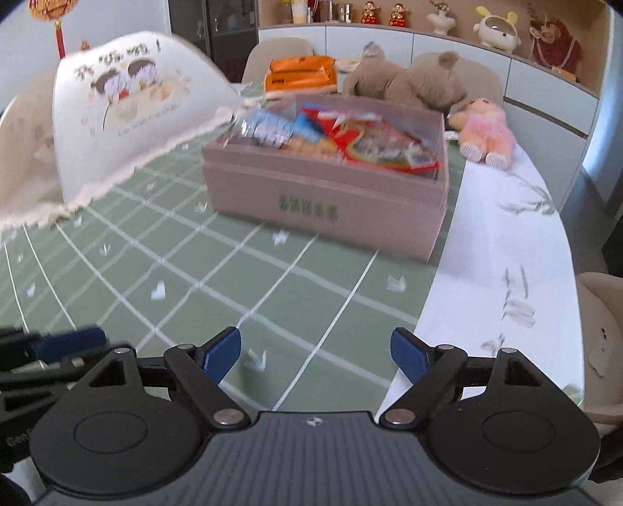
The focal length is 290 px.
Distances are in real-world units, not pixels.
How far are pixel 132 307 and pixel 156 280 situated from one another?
30 mm

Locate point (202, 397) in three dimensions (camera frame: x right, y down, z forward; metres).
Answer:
(-0.027, 0.033, 0.061)

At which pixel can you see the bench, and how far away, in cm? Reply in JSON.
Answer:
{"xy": [273, 288], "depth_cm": 20.2}

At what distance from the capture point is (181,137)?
40.5cm

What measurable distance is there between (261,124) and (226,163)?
0.044m

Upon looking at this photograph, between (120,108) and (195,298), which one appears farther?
(120,108)

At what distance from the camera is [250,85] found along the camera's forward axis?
63.6 cm

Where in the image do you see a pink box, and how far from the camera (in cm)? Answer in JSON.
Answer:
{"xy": [327, 202], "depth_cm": 21.1}

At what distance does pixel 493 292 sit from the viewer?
194 millimetres

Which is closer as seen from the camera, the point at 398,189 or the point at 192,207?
the point at 398,189

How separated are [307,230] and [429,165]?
117mm

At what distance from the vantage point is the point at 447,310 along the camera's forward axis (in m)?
0.185

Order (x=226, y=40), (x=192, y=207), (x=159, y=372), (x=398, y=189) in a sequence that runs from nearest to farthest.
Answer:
(x=159, y=372) < (x=398, y=189) < (x=192, y=207) < (x=226, y=40)

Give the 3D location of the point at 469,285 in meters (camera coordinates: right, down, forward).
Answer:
(0.119, 0.017, 0.199)

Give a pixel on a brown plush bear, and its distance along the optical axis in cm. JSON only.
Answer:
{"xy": [413, 84], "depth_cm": 38.5}

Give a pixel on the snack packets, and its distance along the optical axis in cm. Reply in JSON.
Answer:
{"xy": [351, 136], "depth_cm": 23.2}

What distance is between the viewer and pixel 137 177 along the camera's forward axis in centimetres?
33.0

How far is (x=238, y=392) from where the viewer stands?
14.9 centimetres

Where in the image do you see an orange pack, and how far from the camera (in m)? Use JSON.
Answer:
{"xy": [300, 74], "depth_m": 0.515}

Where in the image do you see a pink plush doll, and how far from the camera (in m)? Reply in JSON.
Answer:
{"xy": [485, 130], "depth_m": 0.337}

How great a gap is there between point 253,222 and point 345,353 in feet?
0.473

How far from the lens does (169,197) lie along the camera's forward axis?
0.289 metres

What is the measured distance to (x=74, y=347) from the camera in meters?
0.133
